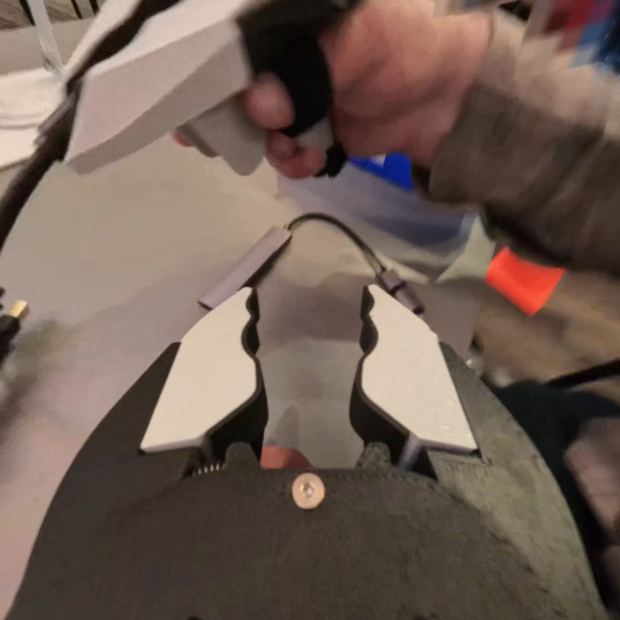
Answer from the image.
depth of pixel (63, 107): 0.079m.
distance camera to pixel (79, 242): 0.216m.
pixel (587, 285) z-depth: 1.392m.
extra depth of pixel (390, 48) over pixel (45, 170): 0.037m.
est. distance pixel (63, 107) to pixel (390, 48): 0.130m.
